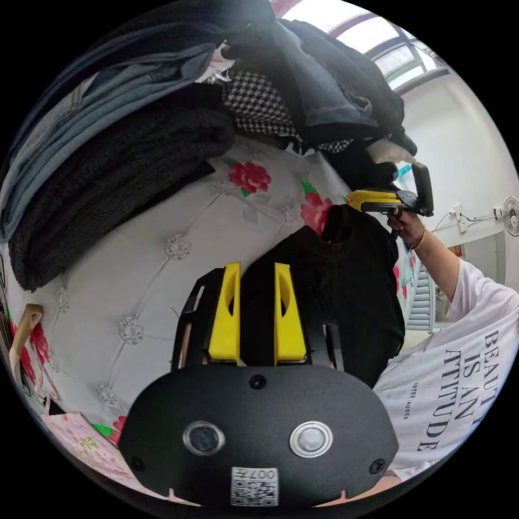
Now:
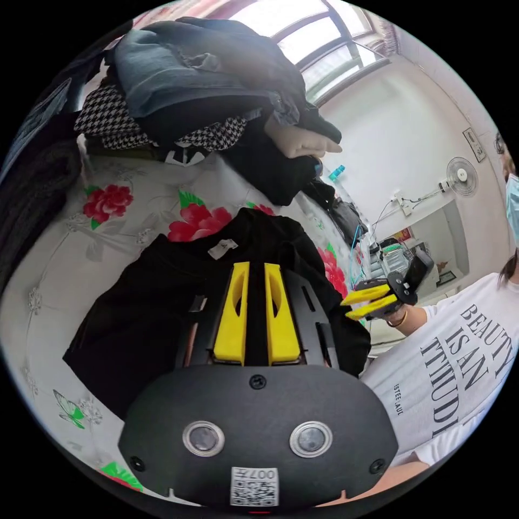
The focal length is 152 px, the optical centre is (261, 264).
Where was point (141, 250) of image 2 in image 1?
[286, 222]
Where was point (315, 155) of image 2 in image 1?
[394, 163]
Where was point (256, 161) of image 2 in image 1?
[349, 161]
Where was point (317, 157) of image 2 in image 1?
[395, 165]
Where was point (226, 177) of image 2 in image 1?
[326, 170]
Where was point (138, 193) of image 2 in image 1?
[273, 175]
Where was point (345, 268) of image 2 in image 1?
[400, 267]
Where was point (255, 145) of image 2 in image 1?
[350, 147]
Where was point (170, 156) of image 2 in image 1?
[289, 147]
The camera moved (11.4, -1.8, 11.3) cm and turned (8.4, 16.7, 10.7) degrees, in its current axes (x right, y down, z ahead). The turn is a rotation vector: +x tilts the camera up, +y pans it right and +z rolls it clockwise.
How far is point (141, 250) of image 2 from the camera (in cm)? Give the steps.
Match in image 1: (286, 222)
Lens distortion: too large to triangulate
Depth ≈ 16.6 cm
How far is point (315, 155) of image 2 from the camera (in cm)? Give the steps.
Match in image 1: (394, 163)
Lens distortion: too large to triangulate
Depth ≈ 42.9 cm
